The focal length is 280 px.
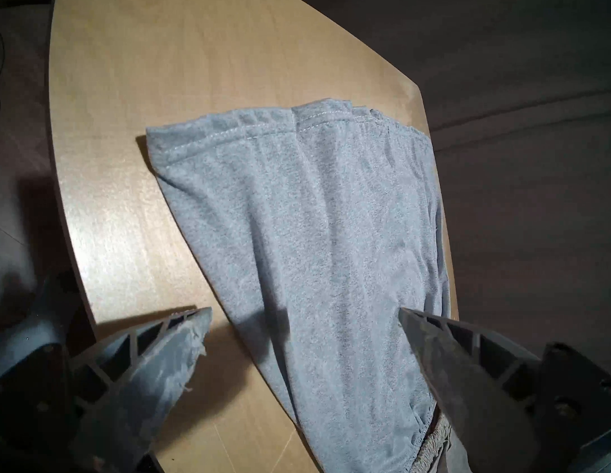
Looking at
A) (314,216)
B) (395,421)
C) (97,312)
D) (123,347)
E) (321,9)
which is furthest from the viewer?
(321,9)

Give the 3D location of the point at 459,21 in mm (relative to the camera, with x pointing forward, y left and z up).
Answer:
(823, -547, 770)

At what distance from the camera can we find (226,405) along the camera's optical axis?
0.442ft

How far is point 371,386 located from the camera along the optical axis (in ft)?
0.79

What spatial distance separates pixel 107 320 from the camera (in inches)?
3.90

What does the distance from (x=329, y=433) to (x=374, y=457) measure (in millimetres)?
92

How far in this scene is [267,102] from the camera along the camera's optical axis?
7.16 inches

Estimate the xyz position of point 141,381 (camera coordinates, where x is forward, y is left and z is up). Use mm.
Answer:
(67, 44, -39)

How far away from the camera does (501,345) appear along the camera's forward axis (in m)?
0.07

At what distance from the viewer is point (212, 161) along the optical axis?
0.14m

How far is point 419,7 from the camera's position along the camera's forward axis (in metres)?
0.88

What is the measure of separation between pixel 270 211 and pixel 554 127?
1077mm

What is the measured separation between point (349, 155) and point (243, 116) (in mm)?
118

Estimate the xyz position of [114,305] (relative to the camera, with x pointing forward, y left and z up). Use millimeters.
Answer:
(102, 76, -28)

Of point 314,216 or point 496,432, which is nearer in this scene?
point 496,432

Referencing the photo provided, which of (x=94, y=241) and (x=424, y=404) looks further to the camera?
(x=424, y=404)

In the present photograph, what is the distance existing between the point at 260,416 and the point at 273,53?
244 mm

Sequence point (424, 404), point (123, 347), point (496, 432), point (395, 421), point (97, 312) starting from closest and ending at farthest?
point (496, 432), point (123, 347), point (97, 312), point (395, 421), point (424, 404)

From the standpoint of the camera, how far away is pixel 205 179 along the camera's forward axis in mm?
136

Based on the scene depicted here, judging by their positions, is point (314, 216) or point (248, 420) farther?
point (314, 216)

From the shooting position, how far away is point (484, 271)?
3.260 feet

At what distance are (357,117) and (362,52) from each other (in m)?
0.12

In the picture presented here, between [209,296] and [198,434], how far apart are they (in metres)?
0.07
